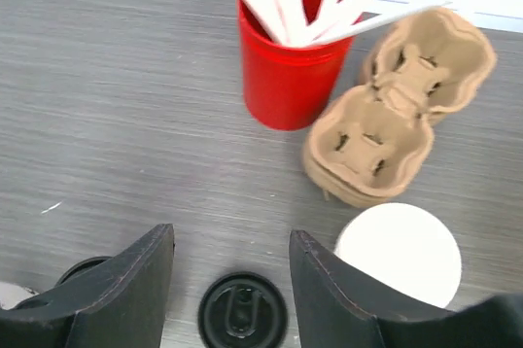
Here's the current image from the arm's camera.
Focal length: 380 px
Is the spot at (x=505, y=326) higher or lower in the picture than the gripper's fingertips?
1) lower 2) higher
1) lower
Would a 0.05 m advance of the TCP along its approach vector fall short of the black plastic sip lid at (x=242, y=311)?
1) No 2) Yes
2) Yes
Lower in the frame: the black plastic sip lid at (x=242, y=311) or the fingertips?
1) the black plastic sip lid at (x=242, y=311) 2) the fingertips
1) the black plastic sip lid at (x=242, y=311)
